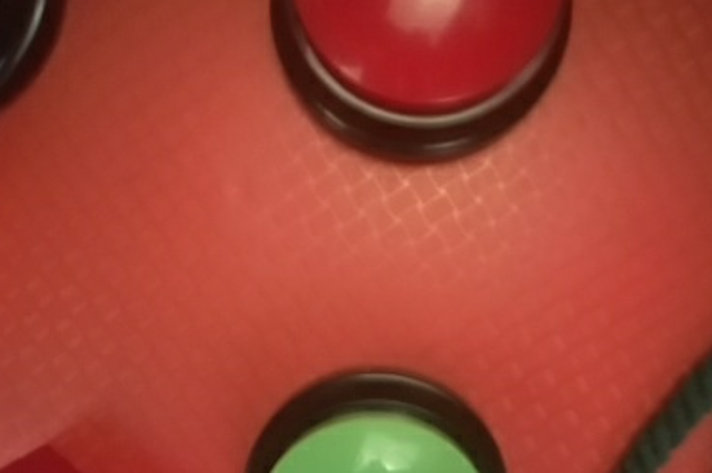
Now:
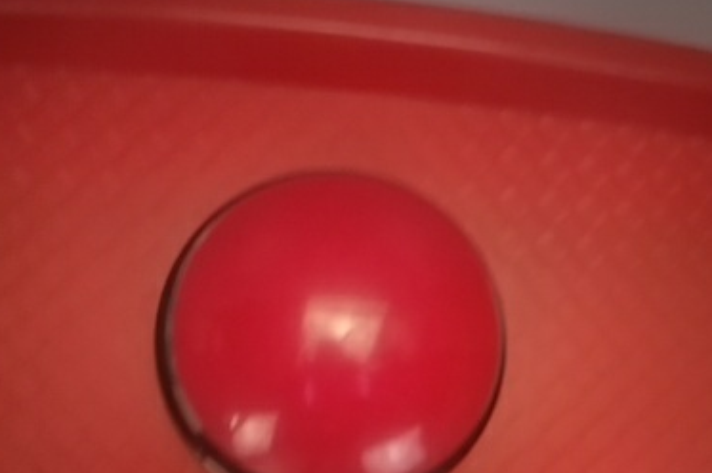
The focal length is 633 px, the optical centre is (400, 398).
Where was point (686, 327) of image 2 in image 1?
out of view
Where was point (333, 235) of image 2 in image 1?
out of view
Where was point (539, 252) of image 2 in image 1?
out of view
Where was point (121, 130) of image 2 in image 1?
out of view
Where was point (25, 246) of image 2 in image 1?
out of view
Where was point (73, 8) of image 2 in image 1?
out of view
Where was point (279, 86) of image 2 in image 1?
out of view
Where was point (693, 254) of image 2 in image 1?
out of view
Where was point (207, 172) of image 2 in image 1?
out of view
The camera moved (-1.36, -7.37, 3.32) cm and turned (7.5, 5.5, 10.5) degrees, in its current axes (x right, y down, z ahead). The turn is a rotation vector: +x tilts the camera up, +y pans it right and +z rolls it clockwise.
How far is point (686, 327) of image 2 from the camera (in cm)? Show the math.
Same point in image 1: out of view, so can't triangulate
Estimated depth ≈ 18.2 cm
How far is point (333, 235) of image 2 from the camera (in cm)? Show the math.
Same point in image 1: out of view, so can't triangulate
Estimated depth ≈ 12.8 cm
